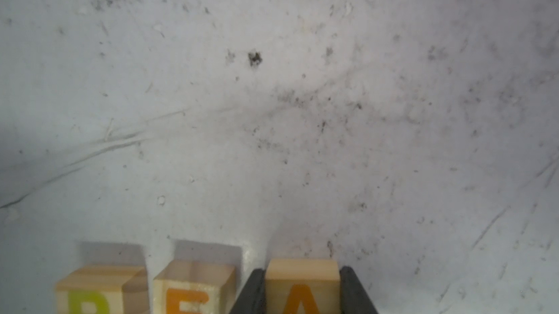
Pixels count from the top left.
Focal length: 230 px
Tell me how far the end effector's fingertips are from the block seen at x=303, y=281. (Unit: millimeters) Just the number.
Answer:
9
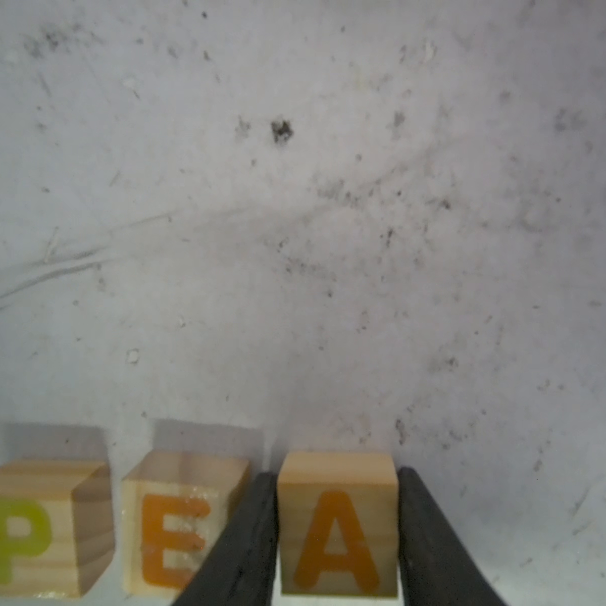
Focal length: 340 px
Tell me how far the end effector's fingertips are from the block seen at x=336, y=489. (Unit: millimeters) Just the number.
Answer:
11
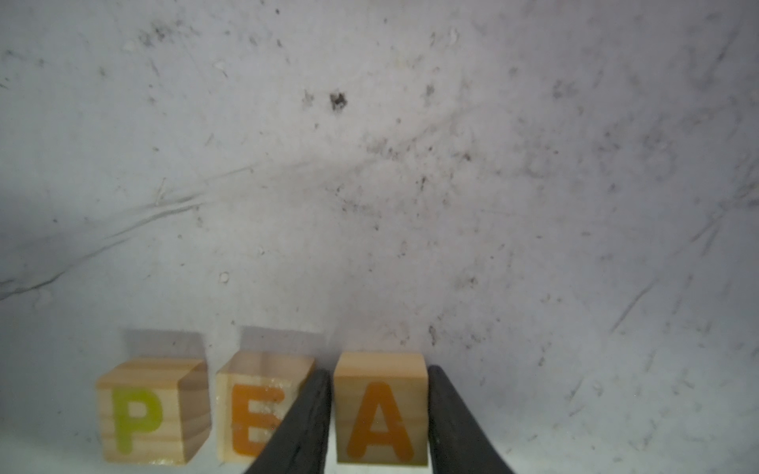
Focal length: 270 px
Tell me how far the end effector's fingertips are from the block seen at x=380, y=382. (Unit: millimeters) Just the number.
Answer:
11
